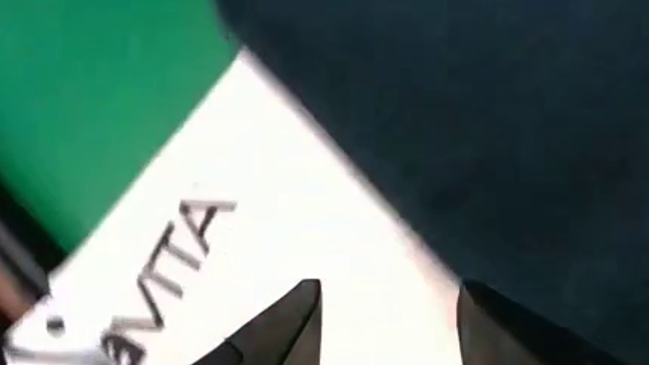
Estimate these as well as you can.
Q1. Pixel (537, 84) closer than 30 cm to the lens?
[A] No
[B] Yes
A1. [B] Yes

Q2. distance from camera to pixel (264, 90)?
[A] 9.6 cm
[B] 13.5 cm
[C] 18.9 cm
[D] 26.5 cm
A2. [C] 18.9 cm

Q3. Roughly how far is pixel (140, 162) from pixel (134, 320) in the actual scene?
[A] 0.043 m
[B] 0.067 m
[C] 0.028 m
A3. [B] 0.067 m

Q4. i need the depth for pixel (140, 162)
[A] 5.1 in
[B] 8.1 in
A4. [B] 8.1 in

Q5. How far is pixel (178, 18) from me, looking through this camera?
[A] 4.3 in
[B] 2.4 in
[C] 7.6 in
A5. [C] 7.6 in

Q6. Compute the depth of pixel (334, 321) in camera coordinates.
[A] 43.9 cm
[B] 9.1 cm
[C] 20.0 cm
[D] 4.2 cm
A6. [C] 20.0 cm

